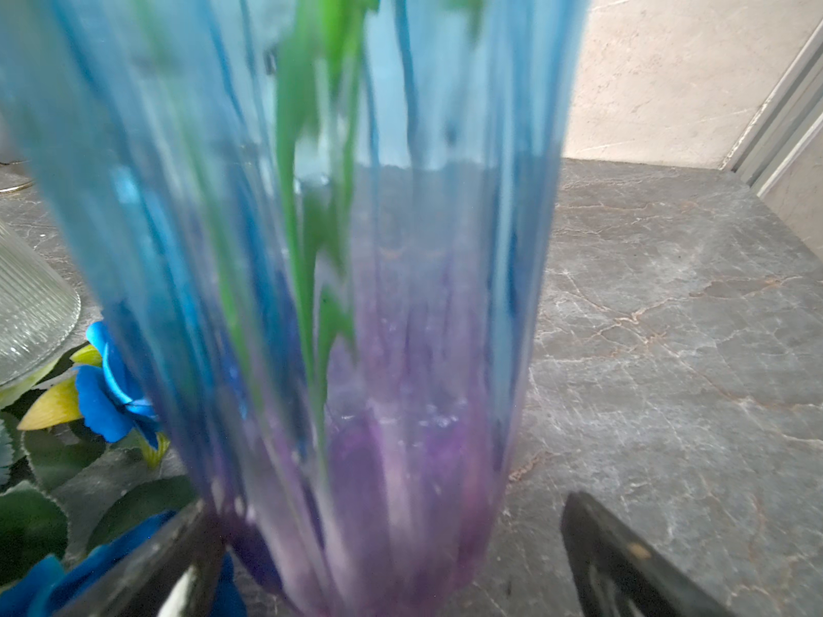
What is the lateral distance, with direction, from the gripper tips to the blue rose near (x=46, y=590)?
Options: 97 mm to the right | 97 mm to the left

97 mm to the left

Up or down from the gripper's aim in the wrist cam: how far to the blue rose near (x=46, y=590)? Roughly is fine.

18 mm down

